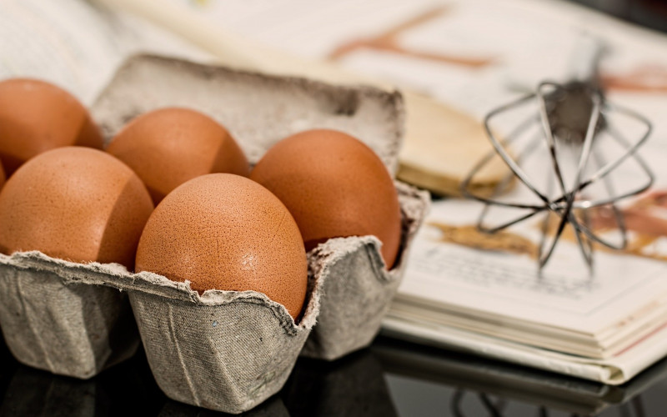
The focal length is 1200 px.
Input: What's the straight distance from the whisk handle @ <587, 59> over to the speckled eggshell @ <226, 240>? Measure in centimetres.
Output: roughly 27.5 centimeters
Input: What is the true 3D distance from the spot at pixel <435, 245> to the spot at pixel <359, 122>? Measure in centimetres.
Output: I'd say 7.0 centimeters.
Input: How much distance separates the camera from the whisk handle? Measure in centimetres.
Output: 55.6 centimeters or so.
